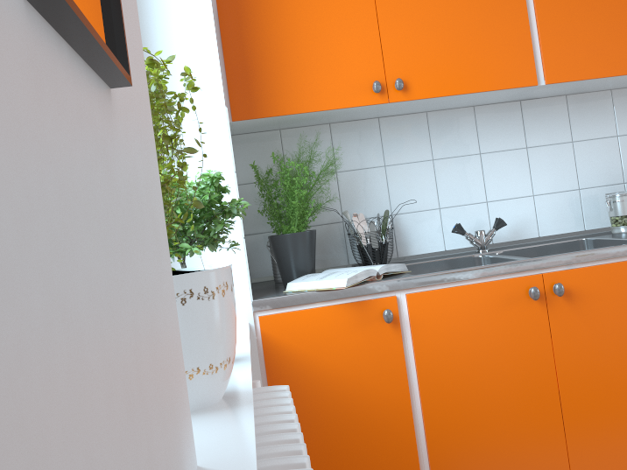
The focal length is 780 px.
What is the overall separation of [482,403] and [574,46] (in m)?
1.25

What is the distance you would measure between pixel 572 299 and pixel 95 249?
6.65 feet

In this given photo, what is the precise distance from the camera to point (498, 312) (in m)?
2.26

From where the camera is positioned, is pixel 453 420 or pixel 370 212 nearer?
pixel 453 420

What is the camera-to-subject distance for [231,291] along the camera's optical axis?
1222mm

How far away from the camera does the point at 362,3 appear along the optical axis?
2526 millimetres

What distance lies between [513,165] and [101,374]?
2684 mm

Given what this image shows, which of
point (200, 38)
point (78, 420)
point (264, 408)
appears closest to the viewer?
point (78, 420)

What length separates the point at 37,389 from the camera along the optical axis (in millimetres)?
311

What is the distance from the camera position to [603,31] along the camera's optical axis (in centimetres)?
260

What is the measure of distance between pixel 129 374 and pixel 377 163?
2.43 metres

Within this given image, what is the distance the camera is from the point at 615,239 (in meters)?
2.58

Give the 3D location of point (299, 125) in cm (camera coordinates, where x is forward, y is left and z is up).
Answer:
(283, 5, 40)

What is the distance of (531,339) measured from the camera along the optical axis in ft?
7.44

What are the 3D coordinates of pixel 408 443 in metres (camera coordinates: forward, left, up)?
(2.24, -0.27, -0.59)

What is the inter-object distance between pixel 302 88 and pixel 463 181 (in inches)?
31.0

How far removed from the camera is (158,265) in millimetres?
781

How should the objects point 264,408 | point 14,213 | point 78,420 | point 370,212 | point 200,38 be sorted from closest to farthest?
point 14,213
point 78,420
point 264,408
point 200,38
point 370,212

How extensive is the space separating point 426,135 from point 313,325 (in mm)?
1041

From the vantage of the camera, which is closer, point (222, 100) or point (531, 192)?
point (222, 100)

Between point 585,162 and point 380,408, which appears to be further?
point 585,162

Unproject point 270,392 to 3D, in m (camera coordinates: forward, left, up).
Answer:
(1.59, 0.09, -0.32)

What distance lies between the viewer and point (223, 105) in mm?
2182
